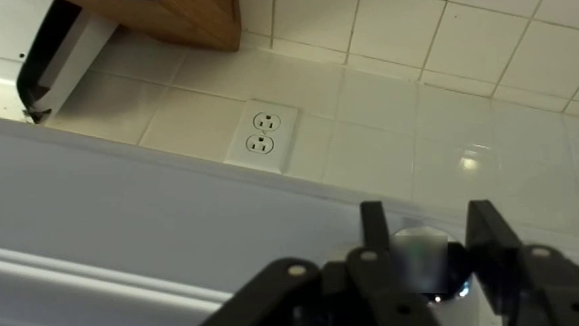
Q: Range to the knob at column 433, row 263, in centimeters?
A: 16
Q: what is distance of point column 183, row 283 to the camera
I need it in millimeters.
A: 170
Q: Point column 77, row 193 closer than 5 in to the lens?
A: No.
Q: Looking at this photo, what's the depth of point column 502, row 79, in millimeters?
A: 707
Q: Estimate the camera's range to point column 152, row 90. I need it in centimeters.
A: 68
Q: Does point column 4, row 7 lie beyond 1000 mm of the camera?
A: No.
